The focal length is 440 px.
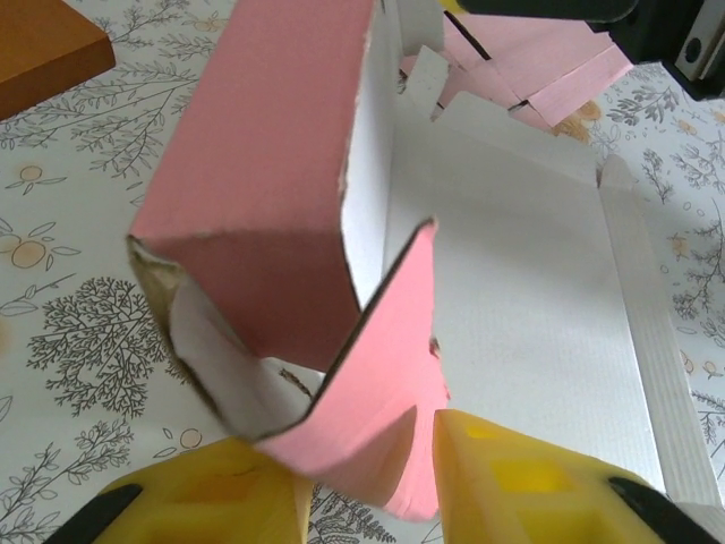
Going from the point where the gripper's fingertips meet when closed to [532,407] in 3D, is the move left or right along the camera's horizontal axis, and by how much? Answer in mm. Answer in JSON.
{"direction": "right", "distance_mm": 78}

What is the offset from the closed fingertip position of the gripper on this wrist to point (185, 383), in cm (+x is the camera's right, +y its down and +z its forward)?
(-7.3, 0.9, 7.9)

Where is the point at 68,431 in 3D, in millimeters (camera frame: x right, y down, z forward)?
(-106, 56, 155)

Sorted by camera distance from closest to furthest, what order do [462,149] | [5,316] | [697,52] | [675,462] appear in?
1. [697,52]
2. [5,316]
3. [675,462]
4. [462,149]

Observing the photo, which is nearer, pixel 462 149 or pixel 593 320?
pixel 593 320

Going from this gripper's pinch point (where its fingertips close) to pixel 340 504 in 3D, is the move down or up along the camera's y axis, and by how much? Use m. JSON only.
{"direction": "down", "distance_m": 0.054}

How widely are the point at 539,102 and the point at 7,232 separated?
33.7cm

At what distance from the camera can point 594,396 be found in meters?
0.22

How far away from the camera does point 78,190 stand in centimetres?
19.9

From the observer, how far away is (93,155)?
210 mm

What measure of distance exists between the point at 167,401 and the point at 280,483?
0.12 meters

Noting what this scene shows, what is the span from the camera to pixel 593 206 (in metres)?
0.29

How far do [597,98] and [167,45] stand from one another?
1.062ft

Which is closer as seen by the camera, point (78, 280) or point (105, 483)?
point (105, 483)

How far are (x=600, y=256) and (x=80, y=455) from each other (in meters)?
0.28

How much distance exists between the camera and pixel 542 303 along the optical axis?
0.24 m

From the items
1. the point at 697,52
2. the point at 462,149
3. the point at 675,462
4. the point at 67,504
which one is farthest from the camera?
the point at 462,149

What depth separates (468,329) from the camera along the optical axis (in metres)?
0.22

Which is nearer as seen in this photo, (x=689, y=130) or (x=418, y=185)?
(x=418, y=185)

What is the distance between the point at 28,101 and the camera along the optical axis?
0.21 meters

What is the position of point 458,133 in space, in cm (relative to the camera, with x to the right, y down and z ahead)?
(6.0, -9.2, 28.9)

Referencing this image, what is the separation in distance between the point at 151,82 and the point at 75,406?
0.572 ft

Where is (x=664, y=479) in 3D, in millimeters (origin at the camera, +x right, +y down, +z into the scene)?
(143, 99, 210)

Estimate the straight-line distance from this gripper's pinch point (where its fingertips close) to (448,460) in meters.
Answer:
0.02

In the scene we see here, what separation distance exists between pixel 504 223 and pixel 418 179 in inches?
2.27

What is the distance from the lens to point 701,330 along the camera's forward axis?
0.26 meters

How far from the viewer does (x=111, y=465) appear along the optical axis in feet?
0.51
